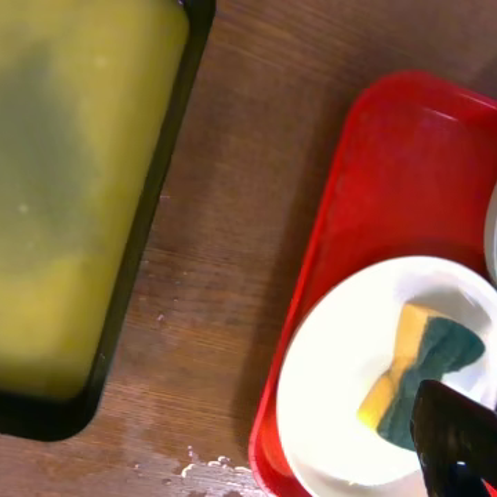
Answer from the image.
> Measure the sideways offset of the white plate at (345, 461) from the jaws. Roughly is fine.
right: 4 in
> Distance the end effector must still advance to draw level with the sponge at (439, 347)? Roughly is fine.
7 in
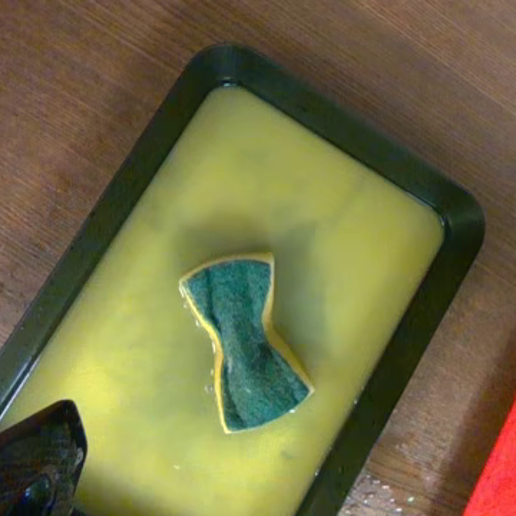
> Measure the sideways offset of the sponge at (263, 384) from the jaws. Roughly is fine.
left: 1 in
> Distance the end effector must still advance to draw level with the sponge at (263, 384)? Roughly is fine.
5 in
